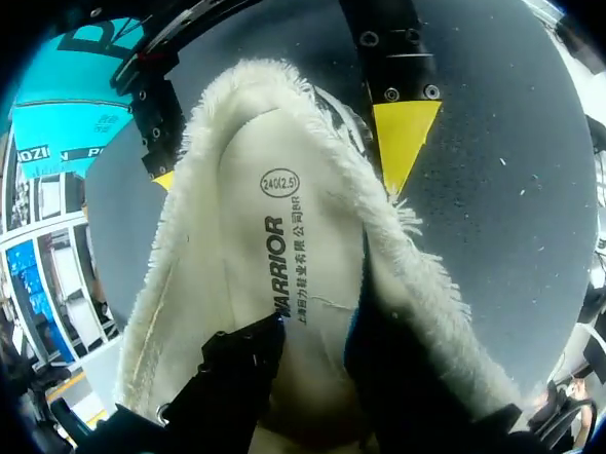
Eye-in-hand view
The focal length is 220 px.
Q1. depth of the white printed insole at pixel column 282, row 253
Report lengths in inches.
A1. 3.5

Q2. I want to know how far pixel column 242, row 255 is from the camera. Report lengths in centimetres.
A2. 9.3

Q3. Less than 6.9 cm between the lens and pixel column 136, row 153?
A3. no

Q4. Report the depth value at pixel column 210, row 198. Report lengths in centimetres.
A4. 8.5

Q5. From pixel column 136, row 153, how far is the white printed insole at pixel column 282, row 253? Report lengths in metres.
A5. 0.170

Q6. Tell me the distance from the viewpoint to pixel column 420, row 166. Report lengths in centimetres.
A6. 8.1

